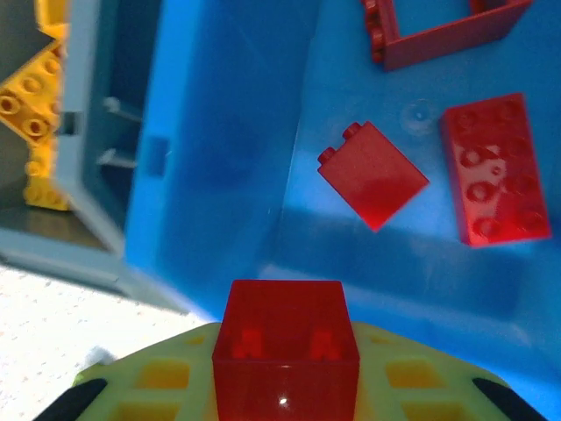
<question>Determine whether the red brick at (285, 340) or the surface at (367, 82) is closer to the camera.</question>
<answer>the red brick at (285, 340)</answer>
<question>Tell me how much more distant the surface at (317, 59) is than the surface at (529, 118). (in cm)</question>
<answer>roughly 4.1 centimeters</answer>
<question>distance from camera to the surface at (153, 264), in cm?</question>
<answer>roughly 9.4 centimeters</answer>
